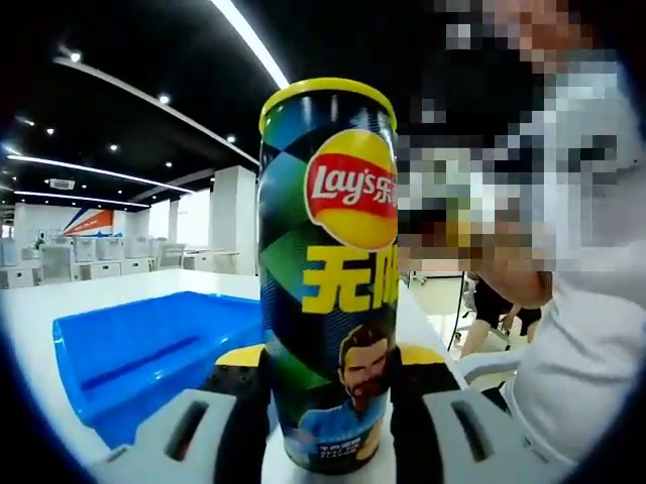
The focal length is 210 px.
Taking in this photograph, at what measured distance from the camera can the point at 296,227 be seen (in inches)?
2.71

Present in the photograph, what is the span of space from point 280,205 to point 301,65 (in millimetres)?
2555

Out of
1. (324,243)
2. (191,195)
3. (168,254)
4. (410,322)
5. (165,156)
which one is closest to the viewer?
(324,243)

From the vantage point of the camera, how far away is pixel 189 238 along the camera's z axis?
460.9 centimetres

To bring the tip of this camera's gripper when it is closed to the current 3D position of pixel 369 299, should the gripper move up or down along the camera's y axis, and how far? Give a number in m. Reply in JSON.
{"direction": "up", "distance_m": 0.032}

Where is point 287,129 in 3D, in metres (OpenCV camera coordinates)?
(-0.016, -0.044, 0.070)

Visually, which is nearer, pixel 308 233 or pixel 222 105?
pixel 308 233

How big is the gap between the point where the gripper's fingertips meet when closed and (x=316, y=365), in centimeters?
5.8

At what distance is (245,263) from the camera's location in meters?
4.077

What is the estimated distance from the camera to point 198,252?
103.59 inches

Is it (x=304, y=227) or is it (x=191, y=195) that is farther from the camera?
(x=191, y=195)

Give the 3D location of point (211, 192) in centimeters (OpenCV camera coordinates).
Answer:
(-292.8, -132.7, 457.5)

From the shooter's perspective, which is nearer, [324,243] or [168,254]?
[324,243]

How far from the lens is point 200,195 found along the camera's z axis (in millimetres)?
4653

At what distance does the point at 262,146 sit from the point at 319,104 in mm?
30

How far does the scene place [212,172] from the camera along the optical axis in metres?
4.276

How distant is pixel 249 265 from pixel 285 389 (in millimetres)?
4480

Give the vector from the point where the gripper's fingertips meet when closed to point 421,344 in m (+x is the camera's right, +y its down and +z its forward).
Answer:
(0.130, 0.087, 0.129)

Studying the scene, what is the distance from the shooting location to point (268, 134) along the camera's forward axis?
76 mm

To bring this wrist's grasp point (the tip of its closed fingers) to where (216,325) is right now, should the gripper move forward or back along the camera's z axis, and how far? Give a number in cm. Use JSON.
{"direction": "forward", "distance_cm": 11.8}

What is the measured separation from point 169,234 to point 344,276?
6602mm

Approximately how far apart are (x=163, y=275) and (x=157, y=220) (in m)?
6.185

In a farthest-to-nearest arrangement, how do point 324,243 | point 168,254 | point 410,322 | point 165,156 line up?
point 165,156
point 168,254
point 410,322
point 324,243

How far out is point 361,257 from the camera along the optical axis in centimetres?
6.9

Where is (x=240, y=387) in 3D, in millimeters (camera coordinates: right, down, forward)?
(-34, 54, 63)

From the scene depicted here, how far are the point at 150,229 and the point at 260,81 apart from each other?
5.770 metres

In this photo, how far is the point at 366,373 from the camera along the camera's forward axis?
0.070 m
